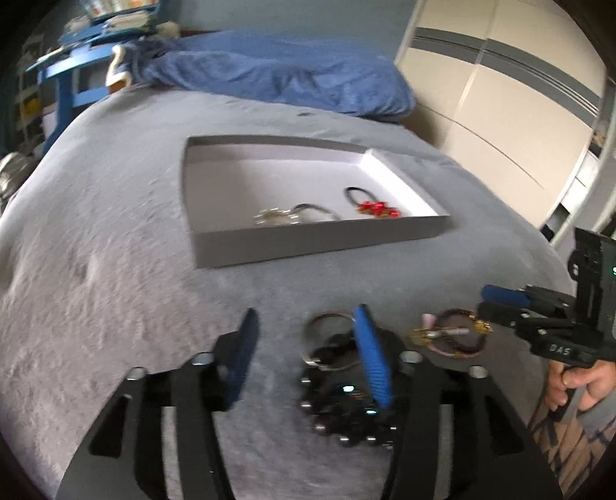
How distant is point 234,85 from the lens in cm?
72.2

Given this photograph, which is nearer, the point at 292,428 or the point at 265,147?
the point at 292,428

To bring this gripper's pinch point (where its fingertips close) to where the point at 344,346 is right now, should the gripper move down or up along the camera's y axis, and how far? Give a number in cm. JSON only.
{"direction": "down", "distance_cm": 2.3}

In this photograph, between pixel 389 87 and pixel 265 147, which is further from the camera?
pixel 389 87

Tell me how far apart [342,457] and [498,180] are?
4.994 ft

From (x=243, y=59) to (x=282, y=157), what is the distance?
807 millimetres

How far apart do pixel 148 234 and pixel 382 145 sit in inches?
24.51

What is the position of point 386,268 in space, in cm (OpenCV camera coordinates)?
(7.3, 1.3, 21.3)

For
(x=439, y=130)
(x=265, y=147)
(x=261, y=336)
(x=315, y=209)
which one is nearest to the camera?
(x=261, y=336)

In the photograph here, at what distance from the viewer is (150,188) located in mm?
211

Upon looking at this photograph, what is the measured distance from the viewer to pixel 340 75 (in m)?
0.85

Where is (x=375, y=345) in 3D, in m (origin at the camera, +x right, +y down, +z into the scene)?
(0.026, 0.035, 0.084)

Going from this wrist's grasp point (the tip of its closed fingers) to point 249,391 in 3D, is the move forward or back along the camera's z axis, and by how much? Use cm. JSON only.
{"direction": "back", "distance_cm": 1.9}

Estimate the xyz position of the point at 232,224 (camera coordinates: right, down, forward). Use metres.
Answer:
(-0.068, -0.027, 0.203)

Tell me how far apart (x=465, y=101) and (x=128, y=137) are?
176.2 cm

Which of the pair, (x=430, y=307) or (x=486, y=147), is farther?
(x=486, y=147)

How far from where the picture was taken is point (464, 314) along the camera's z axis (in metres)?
0.19

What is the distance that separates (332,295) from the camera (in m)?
0.17

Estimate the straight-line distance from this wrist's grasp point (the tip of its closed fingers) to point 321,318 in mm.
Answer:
31

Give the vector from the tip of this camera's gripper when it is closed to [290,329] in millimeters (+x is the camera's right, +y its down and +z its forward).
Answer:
(-11, 13, 17)

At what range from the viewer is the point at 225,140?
0.27 metres

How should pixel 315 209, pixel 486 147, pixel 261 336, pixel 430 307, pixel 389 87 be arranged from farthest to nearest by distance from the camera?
pixel 486 147 > pixel 389 87 > pixel 315 209 > pixel 430 307 > pixel 261 336

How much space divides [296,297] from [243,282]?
0.04 m

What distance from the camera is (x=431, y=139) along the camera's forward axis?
1420 mm

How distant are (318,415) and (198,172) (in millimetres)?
272

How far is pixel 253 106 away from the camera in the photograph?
0.57 m

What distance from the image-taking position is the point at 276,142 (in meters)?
0.30
